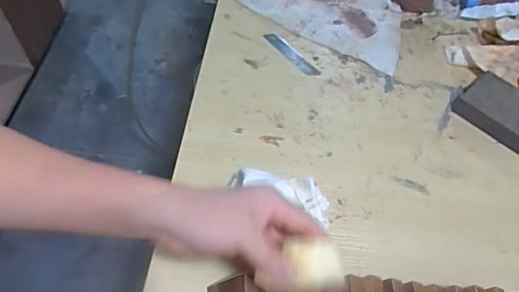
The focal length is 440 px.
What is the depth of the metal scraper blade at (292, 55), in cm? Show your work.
Edges: (267, 33), (316, 76)
True size: about 8.9 cm
Size in pixels = sqrt((316 - 267)^2 + (76 - 33)^2) = 65 px
Distance from the camera = focal length * true size / size in pixels = 440 * 8.9 / 65 = 60.2 cm
